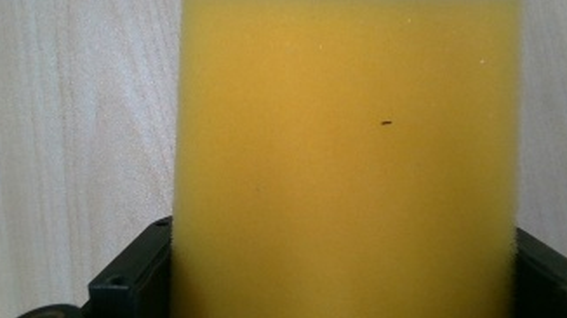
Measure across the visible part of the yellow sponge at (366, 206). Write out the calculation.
True size ≈ 6.1 cm
Endpoints: (174, 204), (513, 209)
Size in pixels = √((513 - 174)² + (209 - 204)²) = 339 px
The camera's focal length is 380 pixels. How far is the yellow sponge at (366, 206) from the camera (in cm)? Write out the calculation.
Distance = focal length × true size / size in pixels = 380 × 6.1 / 339 = 6.8 cm
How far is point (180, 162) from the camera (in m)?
0.069
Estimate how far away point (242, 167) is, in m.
0.063
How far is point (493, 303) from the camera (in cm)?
6.6
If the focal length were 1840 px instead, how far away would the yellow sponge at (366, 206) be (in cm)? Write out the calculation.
Distance = focal length × true size / size in pixels = 1840 × 6.1 / 339 = 33.1 cm
